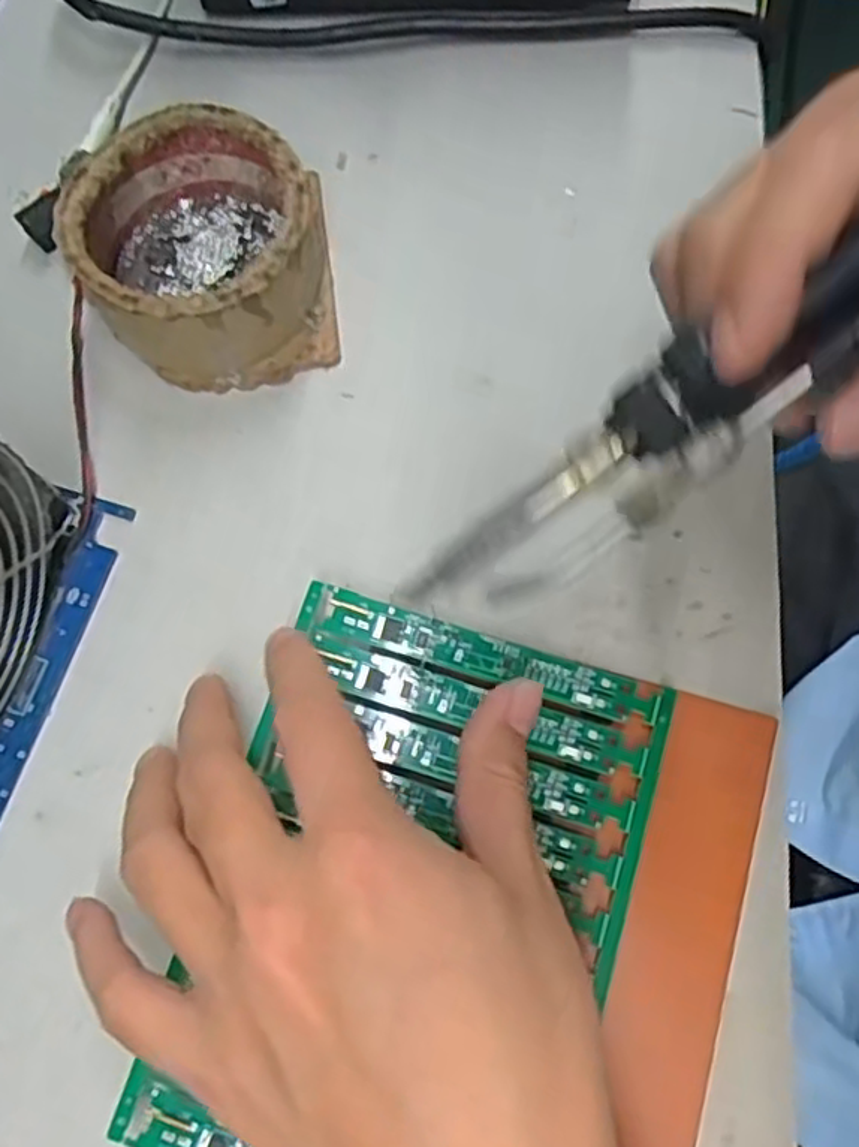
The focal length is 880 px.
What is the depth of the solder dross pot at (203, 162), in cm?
31.5
